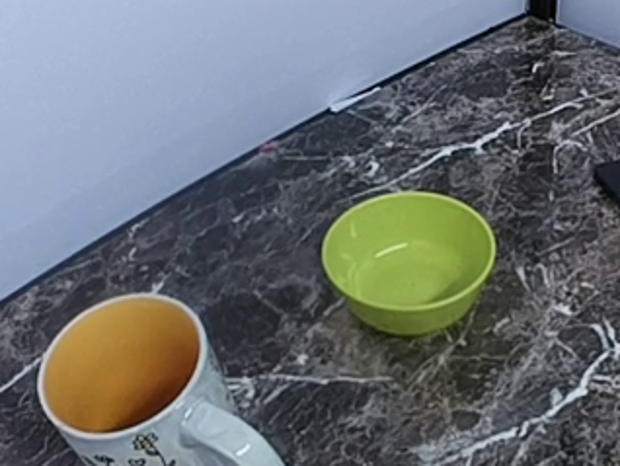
How far back from the lens is the point at (x=256, y=447)?
=> Approx. 0.283 meters.
How far back from the lens is the point at (x=117, y=244)?
=> Approx. 0.564 meters.
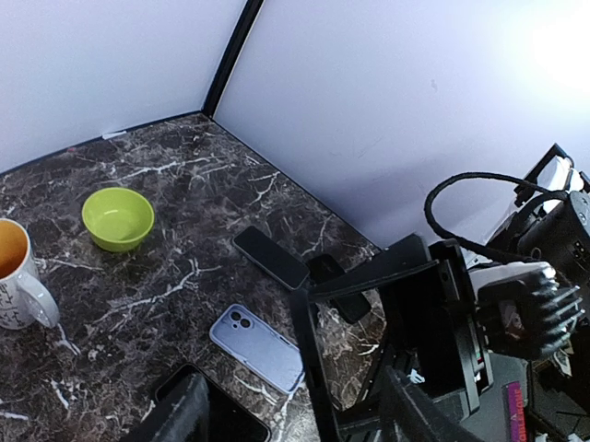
How far back from the lens is the orange-lined mug located at (x=14, y=276)?
=> Approx. 0.233 meters.
How far back from the lens is the point at (x=94, y=239)?
=> Approx. 0.401 meters.
